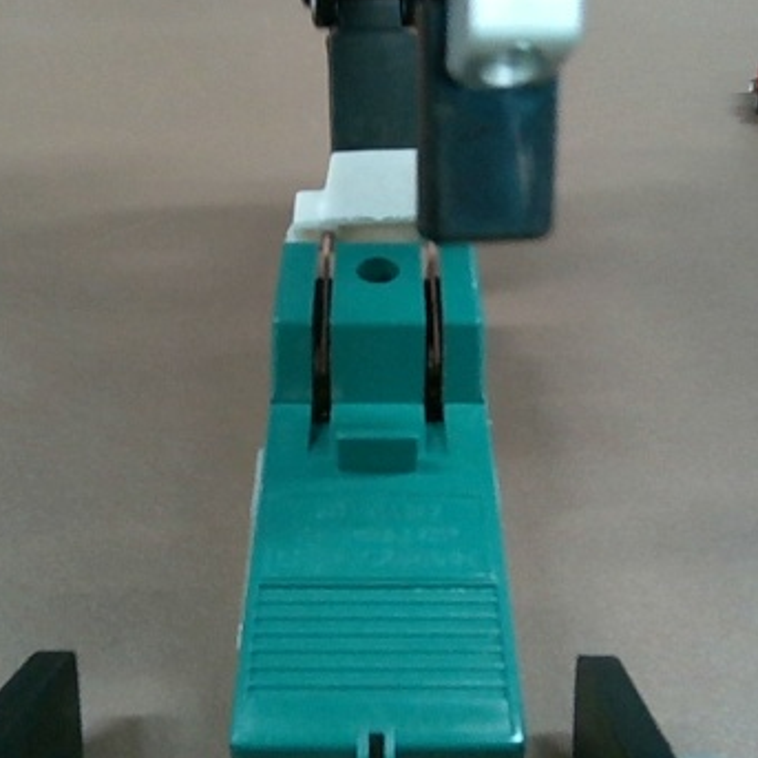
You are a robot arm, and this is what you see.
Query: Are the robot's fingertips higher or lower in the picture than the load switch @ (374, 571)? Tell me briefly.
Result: In the picture, the robot's fingertips appear lower than the load switch @ (374, 571).
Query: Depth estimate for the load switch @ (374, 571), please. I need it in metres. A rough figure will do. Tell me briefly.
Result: It's 0.14 m away.
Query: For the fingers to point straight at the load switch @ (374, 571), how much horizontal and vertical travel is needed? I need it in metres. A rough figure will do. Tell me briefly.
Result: That's 0.01 m right and 0.03 m up.
